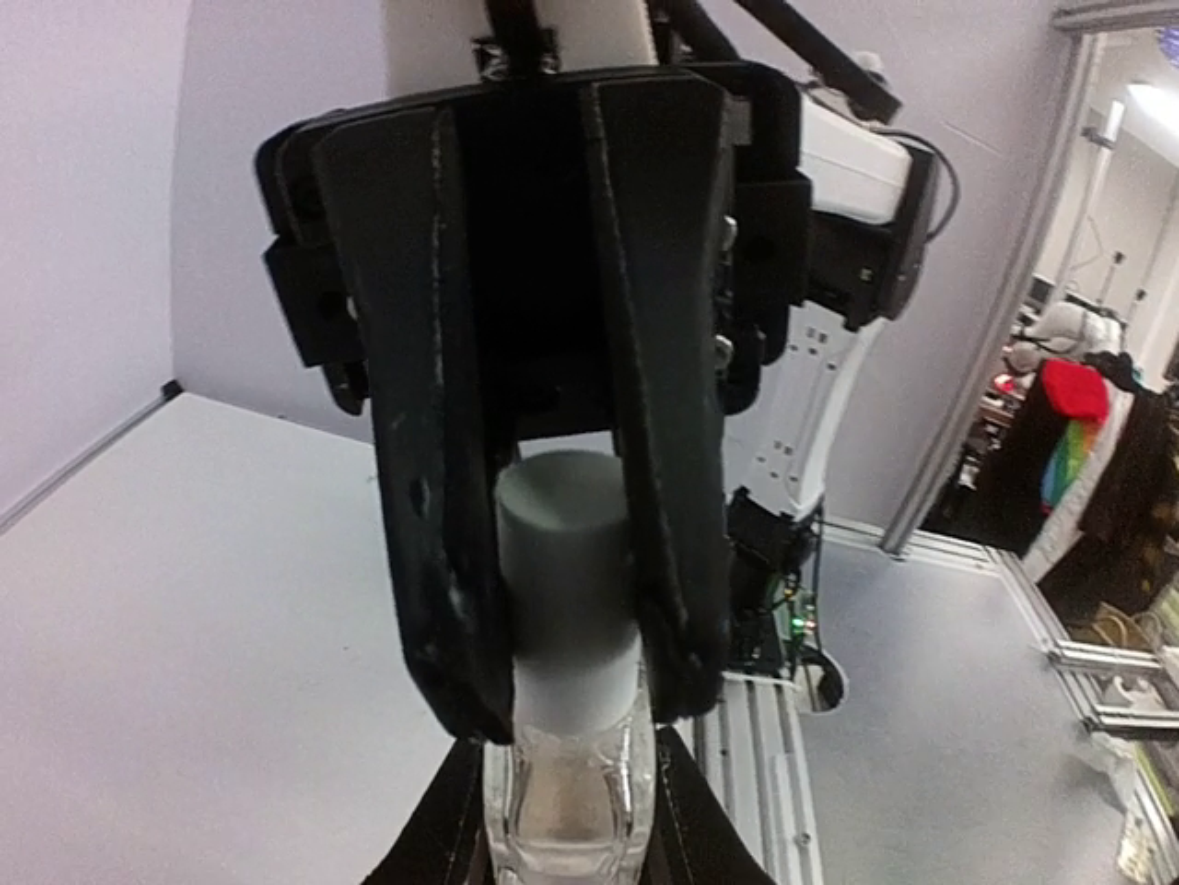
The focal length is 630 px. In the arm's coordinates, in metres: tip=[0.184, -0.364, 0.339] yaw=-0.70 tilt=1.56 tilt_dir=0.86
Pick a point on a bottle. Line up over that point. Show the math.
Bottle: at (562, 812)
Going straight down, the gripper lands at: (576, 748)
Error right in the image: about -0.005 m
Error up in the image: about -0.022 m
Image right, in the arm's axes = (cos(yaw), sin(yaw)) = (cos(-0.70), sin(-0.70)) = (0.765, -0.644)
Image up, in the arm's axes = (-sin(yaw), cos(yaw)) = (0.644, 0.765)
Move = error right * image right + error up * image up = -0.005 * (0.765, -0.644) + (-0.022) * (0.644, 0.765) = (-0.018, -0.014) m
Goal = tip + move = (0.184, -0.364) + (-0.018, -0.014) = (0.166, -0.378) m
Distance to move = sqrt((-0.018)^2 + (-0.014)^2) = 0.023 m
Lined up to begin with (within 0.02 m)? 0.023 >= 0.02, so no
